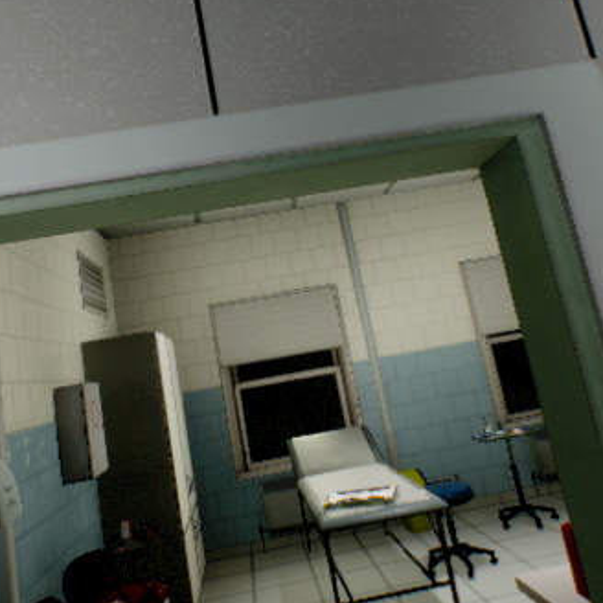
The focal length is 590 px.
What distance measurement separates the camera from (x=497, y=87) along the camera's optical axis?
1198 millimetres

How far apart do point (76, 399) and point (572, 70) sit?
3.36 metres

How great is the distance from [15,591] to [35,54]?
246 cm

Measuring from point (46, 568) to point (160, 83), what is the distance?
9.75ft

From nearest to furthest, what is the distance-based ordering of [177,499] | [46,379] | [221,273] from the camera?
1. [46,379]
2. [177,499]
3. [221,273]

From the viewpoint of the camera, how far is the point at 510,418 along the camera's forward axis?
21.0 ft

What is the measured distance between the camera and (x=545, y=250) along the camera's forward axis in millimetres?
1200

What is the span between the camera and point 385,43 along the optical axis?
122 cm

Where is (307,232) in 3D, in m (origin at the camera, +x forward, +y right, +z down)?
(6.29, 0.05, -0.77)

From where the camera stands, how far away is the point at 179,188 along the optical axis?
114 centimetres

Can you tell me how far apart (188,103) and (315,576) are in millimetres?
4630

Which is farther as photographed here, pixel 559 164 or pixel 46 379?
pixel 46 379

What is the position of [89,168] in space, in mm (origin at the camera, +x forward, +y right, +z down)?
(1098, -414, -261)

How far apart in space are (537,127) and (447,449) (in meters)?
5.37

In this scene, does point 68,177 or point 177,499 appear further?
point 177,499

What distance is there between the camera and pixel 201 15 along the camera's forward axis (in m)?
1.19

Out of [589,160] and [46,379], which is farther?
[46,379]

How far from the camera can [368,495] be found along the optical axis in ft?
13.5

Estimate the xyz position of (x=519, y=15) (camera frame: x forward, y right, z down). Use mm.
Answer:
(1258, 468, -624)

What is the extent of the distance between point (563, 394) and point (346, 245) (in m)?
5.08

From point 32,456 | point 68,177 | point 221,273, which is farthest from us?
point 221,273

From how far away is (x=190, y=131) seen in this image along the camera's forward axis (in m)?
1.13

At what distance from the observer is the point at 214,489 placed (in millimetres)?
5905
